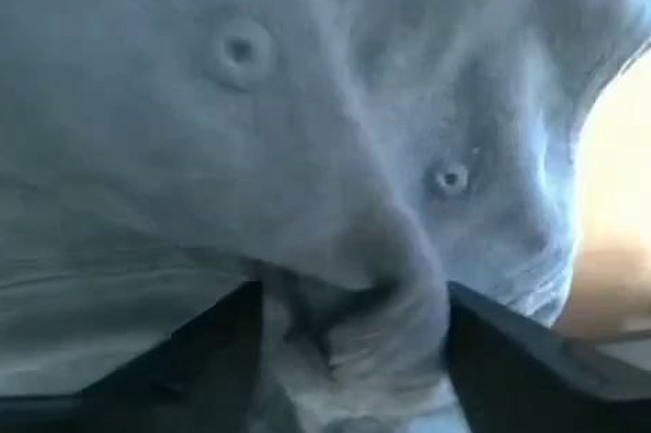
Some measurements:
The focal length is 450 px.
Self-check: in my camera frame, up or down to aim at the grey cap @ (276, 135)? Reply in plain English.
Shift up.

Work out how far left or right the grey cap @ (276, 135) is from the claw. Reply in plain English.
1.8 cm to the left or so.

